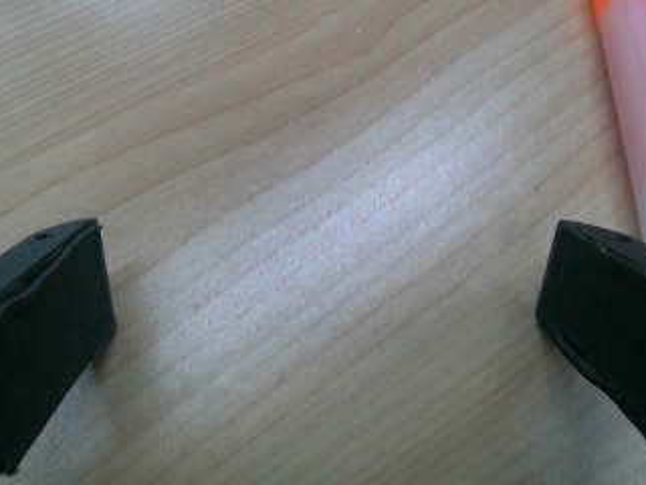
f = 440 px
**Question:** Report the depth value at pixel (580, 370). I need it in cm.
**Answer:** 8.0 cm

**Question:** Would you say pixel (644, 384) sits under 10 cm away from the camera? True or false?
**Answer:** true

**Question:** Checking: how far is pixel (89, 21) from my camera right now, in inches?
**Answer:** 4.9 in

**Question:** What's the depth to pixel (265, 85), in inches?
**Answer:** 4.7 in

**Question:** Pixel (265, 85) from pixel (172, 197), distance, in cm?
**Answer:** 4.1 cm

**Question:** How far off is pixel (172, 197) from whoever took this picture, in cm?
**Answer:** 10.5 cm

